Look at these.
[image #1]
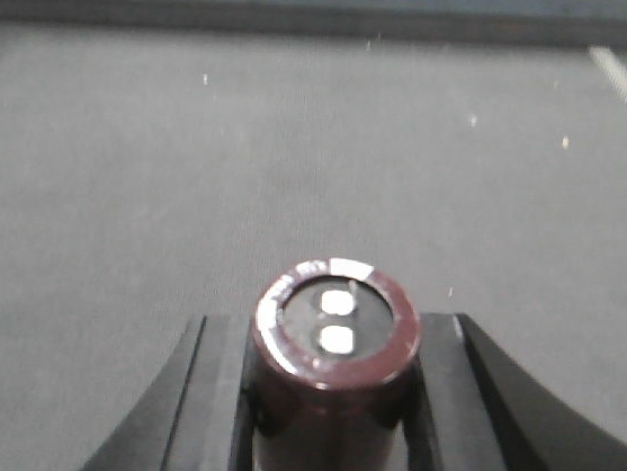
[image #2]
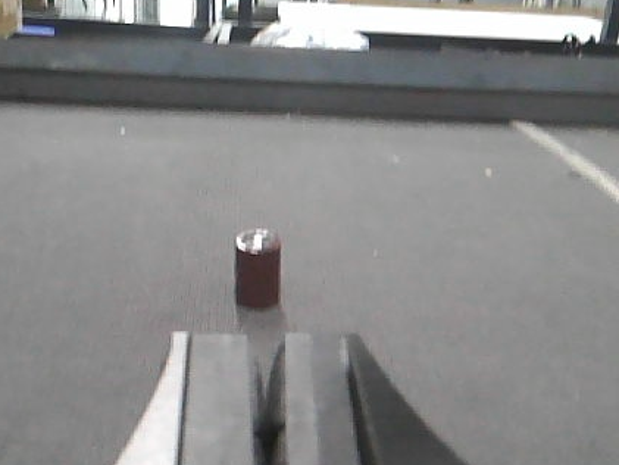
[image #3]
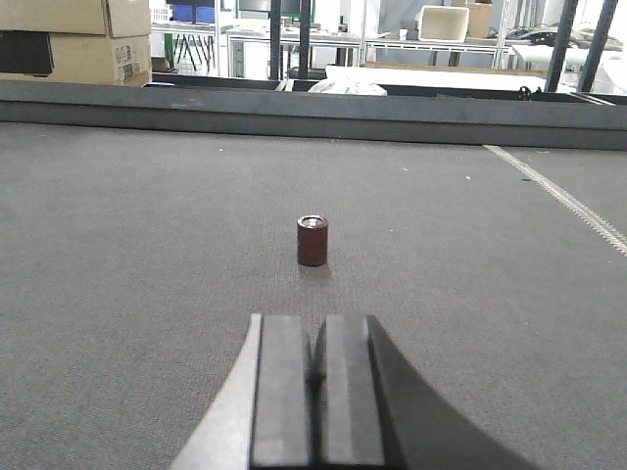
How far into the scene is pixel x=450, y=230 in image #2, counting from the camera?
Roughly 60.1 cm

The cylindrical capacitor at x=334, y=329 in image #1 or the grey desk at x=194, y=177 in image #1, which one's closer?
The cylindrical capacitor

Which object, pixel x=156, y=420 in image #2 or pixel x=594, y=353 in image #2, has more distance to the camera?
Pixel x=594, y=353 in image #2

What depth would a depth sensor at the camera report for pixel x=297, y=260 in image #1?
Roughly 45.5 cm

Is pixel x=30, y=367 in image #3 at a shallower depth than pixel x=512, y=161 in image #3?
Yes

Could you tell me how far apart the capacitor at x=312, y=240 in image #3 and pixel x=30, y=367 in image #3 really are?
Roughly 23.8 cm

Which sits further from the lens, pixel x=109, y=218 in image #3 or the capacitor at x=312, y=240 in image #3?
Pixel x=109, y=218 in image #3

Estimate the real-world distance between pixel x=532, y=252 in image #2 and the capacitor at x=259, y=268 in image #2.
Roughly 23.6 cm

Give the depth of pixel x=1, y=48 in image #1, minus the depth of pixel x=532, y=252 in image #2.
9.4 cm

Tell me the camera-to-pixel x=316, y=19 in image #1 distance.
Roughly 71.5 cm

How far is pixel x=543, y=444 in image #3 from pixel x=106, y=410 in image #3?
Roughly 25.2 cm

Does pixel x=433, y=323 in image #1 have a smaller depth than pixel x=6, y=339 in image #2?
Yes

